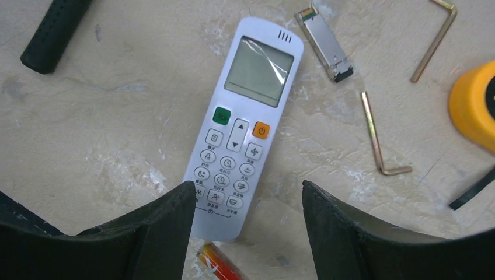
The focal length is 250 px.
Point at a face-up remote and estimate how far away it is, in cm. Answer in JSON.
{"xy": [236, 135], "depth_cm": 15.9}
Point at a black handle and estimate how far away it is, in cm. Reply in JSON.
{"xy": [42, 55], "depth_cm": 17.6}
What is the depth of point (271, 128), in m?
0.161
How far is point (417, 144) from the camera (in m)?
0.176
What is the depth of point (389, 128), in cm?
17.8
